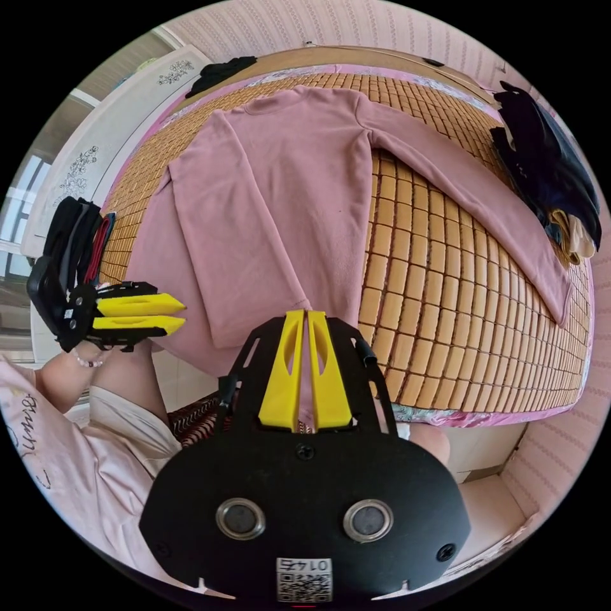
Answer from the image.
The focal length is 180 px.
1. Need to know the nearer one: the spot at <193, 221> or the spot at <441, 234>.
The spot at <441, 234>
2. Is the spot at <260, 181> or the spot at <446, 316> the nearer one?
The spot at <446, 316>
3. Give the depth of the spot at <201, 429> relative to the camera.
Approx. 318 millimeters
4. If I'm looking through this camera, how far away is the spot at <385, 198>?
Approx. 198 millimeters
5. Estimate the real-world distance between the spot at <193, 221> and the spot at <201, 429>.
Approx. 432 millimeters
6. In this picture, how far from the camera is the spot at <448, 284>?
Approx. 179 millimeters
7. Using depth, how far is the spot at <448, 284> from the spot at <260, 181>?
Approx. 304 millimeters
